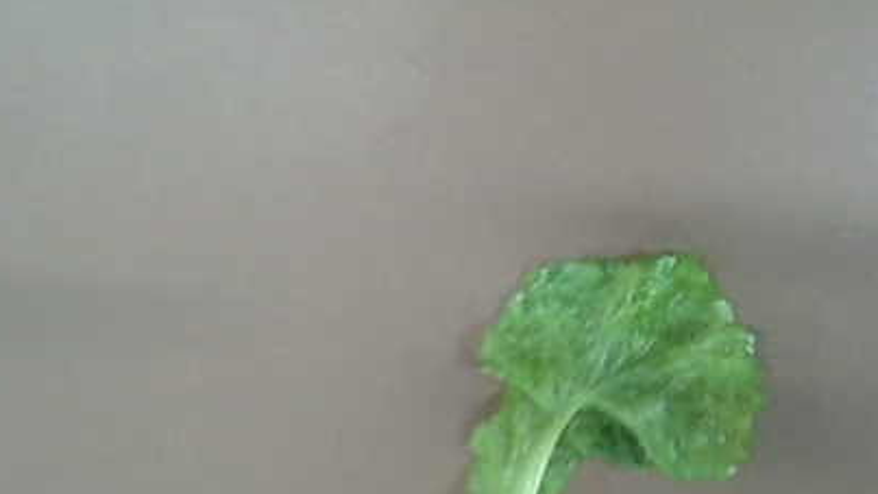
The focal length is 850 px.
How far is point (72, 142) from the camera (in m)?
0.39
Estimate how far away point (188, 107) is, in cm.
39.0
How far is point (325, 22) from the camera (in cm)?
38.6
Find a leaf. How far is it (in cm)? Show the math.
Location: (622, 357)
Endpoints: (471, 445), (736, 324)
Size in pixels = √((736 − 471)² + (445 − 324)²) = 291 px
Physical size ≈ 14.0 cm
Depth = focal length × physical size ÷ size in pixels = 850 × 14.0 ÷ 291 = 40.9 cm
